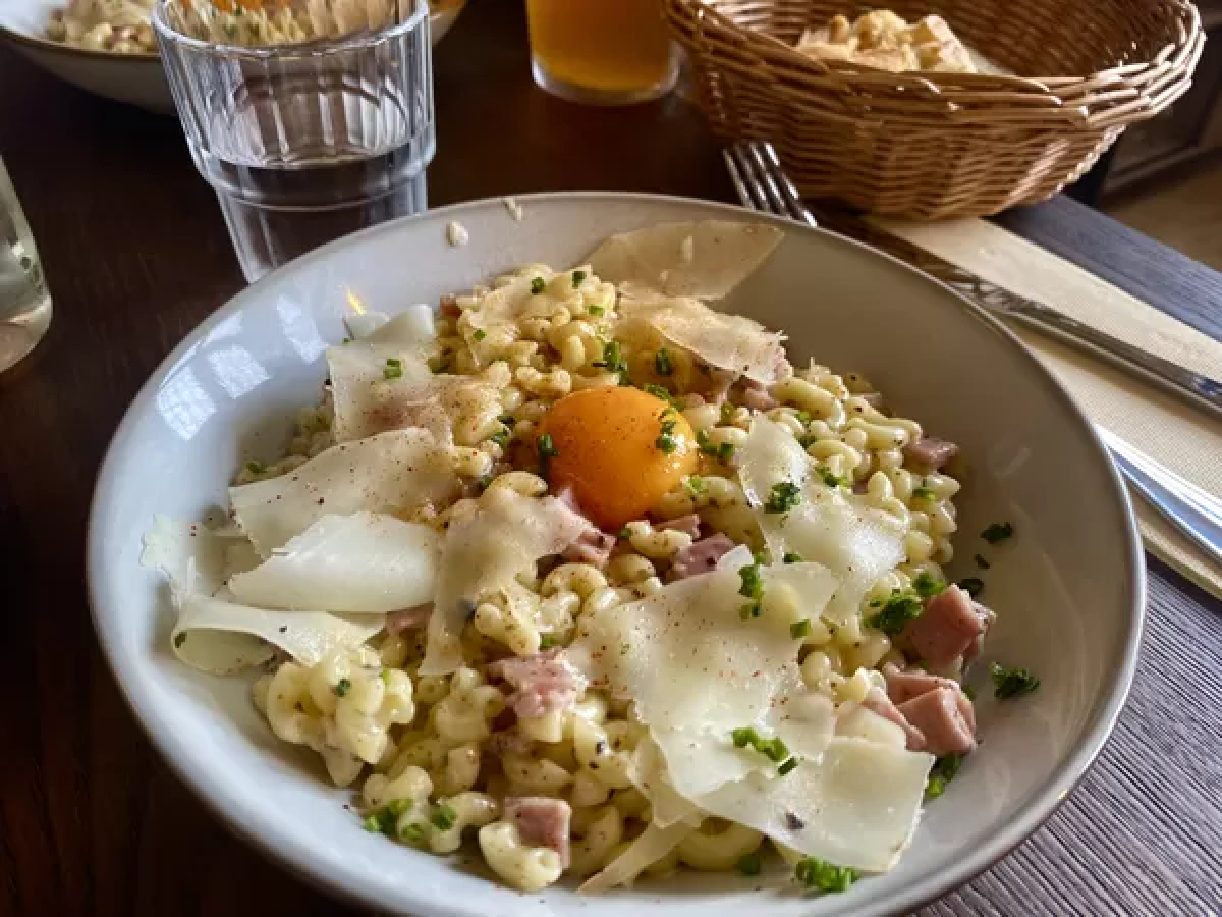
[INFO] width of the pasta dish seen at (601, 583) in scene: 20.2 cm
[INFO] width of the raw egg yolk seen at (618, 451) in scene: 3.8 cm
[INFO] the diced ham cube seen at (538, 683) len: 2.0 cm
